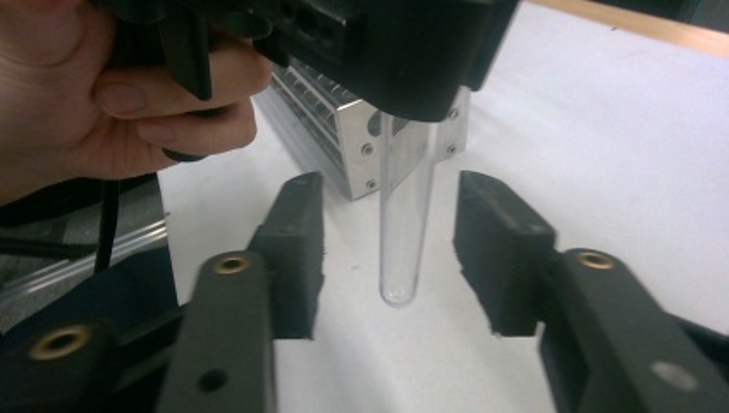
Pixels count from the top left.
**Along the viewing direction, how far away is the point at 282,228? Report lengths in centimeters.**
Approximately 8.0 cm.

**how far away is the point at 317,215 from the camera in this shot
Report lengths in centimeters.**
Approximately 9.6 cm.

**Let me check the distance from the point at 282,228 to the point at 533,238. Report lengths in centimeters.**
Approximately 5.2 cm.

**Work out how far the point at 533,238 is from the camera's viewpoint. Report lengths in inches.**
Approximately 3.0 in.

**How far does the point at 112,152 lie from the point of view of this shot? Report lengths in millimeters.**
Approximately 160 mm.

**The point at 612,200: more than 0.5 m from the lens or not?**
No.

